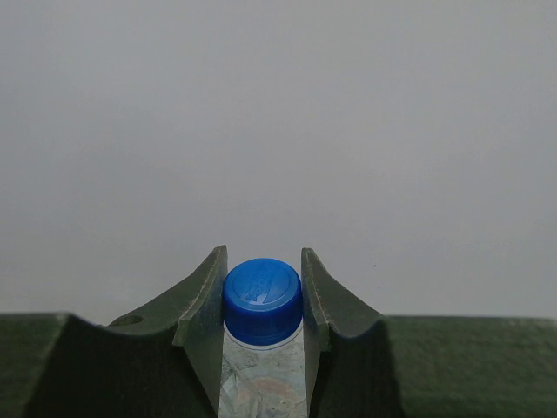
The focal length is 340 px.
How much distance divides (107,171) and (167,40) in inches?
6.84

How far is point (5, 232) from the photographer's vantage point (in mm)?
415

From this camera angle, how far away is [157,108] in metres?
0.41

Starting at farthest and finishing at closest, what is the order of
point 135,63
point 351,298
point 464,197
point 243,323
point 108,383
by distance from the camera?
1. point 464,197
2. point 135,63
3. point 243,323
4. point 351,298
5. point 108,383

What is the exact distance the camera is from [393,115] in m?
0.42

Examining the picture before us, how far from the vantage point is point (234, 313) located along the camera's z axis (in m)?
0.12

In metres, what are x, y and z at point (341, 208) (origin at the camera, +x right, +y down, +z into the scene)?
(0.076, -0.006, 0.434)

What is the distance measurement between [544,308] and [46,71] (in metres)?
0.70

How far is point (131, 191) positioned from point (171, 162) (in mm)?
62

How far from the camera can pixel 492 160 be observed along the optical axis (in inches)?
16.75

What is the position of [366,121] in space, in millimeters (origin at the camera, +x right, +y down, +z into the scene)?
(105, -113, 419)

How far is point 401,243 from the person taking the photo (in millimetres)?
440

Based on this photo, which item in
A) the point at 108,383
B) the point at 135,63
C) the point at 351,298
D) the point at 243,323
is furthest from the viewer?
the point at 135,63

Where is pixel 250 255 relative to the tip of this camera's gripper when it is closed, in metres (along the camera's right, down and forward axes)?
(-0.033, 0.036, 0.291)

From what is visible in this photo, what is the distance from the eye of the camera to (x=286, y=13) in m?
0.40

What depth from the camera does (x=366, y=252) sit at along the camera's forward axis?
0.44m

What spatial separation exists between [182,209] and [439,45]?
0.37 meters

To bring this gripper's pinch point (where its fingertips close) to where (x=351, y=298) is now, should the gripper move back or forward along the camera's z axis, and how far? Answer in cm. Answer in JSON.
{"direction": "back", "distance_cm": 5.8}

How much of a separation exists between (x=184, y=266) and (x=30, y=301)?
0.659ft

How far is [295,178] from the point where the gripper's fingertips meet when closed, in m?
0.29

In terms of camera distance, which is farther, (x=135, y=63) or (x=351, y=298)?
(x=135, y=63)

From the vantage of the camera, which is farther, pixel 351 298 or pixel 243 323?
pixel 243 323

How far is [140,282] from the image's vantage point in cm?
43.5

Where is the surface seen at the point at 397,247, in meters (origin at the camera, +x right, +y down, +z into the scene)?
(0.150, 0.045, 0.441)

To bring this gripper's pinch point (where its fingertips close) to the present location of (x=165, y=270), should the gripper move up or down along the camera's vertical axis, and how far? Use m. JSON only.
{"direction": "down", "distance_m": 0.054}

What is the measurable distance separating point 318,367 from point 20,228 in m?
0.48

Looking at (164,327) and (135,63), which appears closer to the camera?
(164,327)
